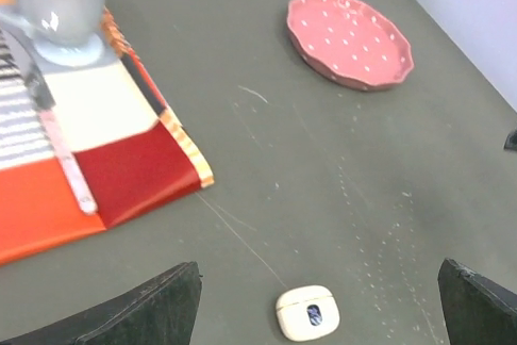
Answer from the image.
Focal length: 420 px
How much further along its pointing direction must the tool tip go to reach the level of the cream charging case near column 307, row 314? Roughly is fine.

Estimated 3 inches.

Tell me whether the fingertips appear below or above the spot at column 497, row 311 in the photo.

The fingertips appear above the spot at column 497, row 311 in the photo.

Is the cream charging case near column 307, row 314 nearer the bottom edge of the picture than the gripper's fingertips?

Yes.

